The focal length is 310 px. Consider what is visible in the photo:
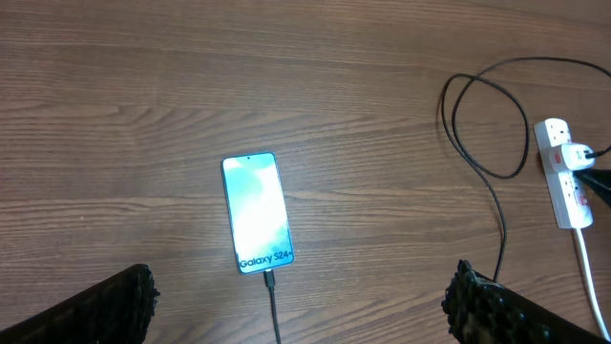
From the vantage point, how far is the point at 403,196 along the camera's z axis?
1.630 ft

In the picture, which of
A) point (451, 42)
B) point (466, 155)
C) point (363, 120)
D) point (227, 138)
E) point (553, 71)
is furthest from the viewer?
point (553, 71)

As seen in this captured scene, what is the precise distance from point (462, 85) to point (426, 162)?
18.2 centimetres

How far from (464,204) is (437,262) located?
112mm

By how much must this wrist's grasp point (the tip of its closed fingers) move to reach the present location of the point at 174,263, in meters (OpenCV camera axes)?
(-0.166, 0.081, 0.295)

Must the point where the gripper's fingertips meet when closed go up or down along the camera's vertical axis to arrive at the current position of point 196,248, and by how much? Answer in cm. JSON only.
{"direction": "down", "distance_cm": 6.5}

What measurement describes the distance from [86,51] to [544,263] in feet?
2.628

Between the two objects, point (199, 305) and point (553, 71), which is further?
point (553, 71)

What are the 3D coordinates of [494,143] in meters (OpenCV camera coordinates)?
(0.348, -0.053, 0.571)

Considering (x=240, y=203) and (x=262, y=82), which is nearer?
(x=240, y=203)

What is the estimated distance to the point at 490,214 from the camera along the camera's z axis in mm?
536

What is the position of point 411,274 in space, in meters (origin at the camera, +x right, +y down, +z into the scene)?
(0.162, 0.156, 0.474)

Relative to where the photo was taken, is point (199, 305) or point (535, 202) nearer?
point (199, 305)

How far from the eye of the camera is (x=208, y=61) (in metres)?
0.456

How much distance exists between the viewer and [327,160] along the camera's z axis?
0.475m

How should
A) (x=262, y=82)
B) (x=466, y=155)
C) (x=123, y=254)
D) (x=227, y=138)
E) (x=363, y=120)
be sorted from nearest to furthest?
1. (x=123, y=254)
2. (x=227, y=138)
3. (x=262, y=82)
4. (x=363, y=120)
5. (x=466, y=155)

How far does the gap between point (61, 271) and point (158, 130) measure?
20.1cm

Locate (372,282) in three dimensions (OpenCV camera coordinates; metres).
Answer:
(0.098, 0.161, 0.455)

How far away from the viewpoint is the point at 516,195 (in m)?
0.560

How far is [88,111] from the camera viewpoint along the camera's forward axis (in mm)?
399

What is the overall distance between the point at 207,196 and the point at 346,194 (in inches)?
7.88

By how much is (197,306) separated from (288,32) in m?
0.427

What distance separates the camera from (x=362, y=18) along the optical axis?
54.8 centimetres

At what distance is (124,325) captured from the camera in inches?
3.26

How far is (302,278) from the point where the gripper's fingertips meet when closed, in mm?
352

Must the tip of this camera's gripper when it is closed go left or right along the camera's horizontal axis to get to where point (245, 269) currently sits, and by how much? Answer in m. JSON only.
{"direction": "left", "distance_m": 0.078}

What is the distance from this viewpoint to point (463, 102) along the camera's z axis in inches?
22.47
